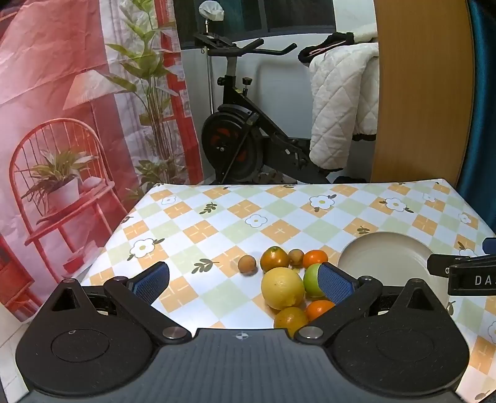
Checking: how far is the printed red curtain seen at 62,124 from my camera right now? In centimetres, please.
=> ~59.7 centimetres
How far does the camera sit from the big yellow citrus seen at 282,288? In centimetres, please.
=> ~27.0 centimetres
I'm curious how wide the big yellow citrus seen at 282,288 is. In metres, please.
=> ~0.054 metres
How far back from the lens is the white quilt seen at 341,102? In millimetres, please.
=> ~712 millimetres
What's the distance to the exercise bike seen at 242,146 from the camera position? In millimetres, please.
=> ~1315 millimetres
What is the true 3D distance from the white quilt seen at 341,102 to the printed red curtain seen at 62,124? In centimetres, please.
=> ~100.2 centimetres
